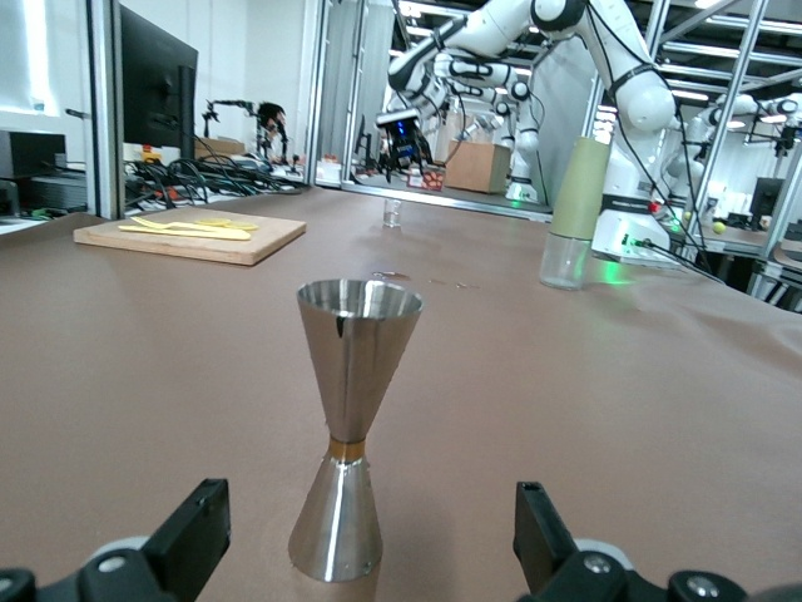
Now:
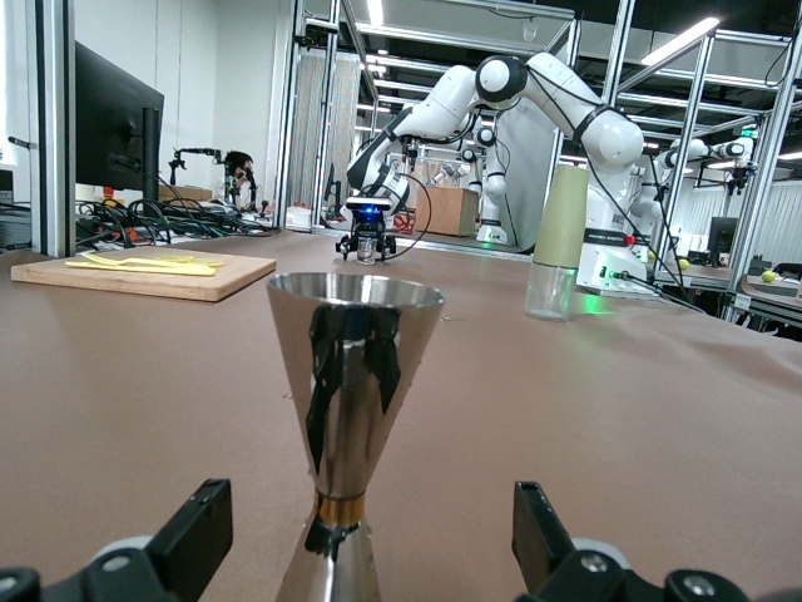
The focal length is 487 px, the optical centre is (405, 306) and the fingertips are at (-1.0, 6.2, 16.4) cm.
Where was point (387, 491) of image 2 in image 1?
[389, 441]
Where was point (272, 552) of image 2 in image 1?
[299, 479]
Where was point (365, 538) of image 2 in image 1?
[365, 470]
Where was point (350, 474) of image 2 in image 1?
[354, 425]
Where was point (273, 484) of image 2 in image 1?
[301, 429]
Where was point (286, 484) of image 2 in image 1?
[311, 430]
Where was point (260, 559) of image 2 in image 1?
[290, 484]
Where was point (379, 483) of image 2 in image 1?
[381, 434]
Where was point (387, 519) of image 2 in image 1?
[388, 462]
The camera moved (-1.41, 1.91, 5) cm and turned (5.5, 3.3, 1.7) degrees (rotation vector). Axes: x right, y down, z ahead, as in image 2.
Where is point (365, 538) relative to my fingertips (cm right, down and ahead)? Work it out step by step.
Same point in image 1: (365, 470)
Lens distortion: small
With the camera's turn undone = (365, 470) rotated by (-5.5, -3.3, -1.7) degrees = (340, 527)
Shift in x = 340 − 365 = -25 px
Pixels from centre = 340 − 405 = -65 px
Depth = (focal length × move right − pixels from centre × move ahead) ÷ shift = (487 × (-1.41) − (-65) × 5) ÷ (-25) = (-686.67 − (-325)) ÷ (-25) = -361.67 ÷ (-25) = 14.5 cm
Right of the camera = (x − centre x) × depth ÷ focal length = (365 − 405) × 14.5 ÷ 487 = -1.2 cm
Down from the camera = (y − centre y) × depth ÷ focal length = (538 − 306) × 14.5 ÷ 487 = 6.9 cm
From the fingertips = (right, down, depth) − fingertips = (-1.2, 6.9, 14.5) − (-1.0, 6.2, 16.4) = (-0.2, 0.7, -1.9) cm
Is that point where the fingertips would close? yes
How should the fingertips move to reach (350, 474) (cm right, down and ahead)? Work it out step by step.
Same point in image 1: (354, 425)
Lens distortion: small
With the camera's turn undone = (354, 425) rotated by (-5.5, -3.3, -1.7) degrees = (328, 479)
Shift in x = 328 − 350 = -22 px
Pixels from centre = 328 − 405 = -77 px
Depth = (focal length × move right − pixels from centre × move ahead) ÷ shift = (487 × (-1.41) − (-77) × 5) ÷ (-22) = (-686.67 − (-385)) ÷ (-22) = -301.67 ÷ (-22) = 13.7 cm
Right of the camera = (x − centre x) × depth ÷ focal length = (350 − 405) × 13.7 ÷ 487 = -1.5 cm
Down from the camera = (y − centre y) × depth ÷ focal length = (474 − 306) × 13.7 ÷ 487 = 4.7 cm
From the fingertips = (right, down, depth) − fingertips = (-1.5, 4.7, 13.7) − (-1.0, 6.2, 16.4) = (-0.5, -1.5, -2.7) cm
Is that point where the fingertips would close? maybe
